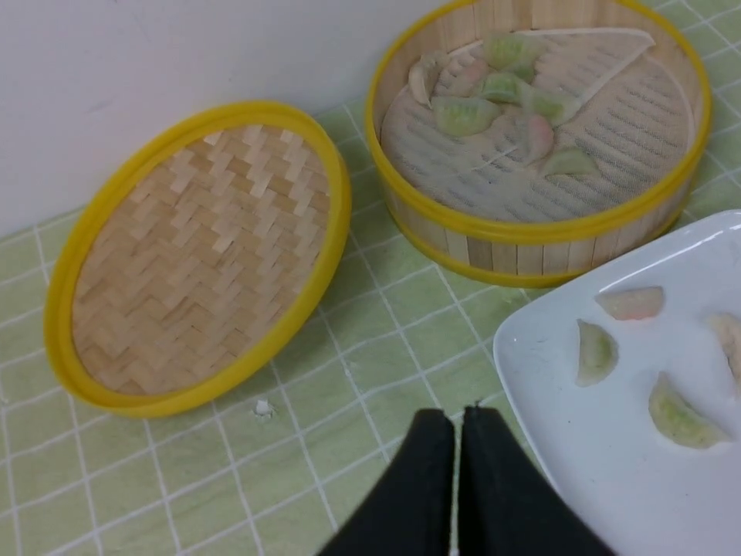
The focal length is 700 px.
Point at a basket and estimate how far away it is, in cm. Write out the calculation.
Pixel: (200, 257)
Edge pixels: (68, 390), (325, 133)
Apparent span = sqrt((325 - 68)**2 + (390 - 133)**2) = 363 px
Actual span ~ 25.8 cm
Distance = focal length * actual span / apparent span = 700 * 25.8 / 363 = 49.8 cm
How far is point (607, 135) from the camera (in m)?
0.559
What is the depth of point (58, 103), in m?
0.537
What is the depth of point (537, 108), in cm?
55.4
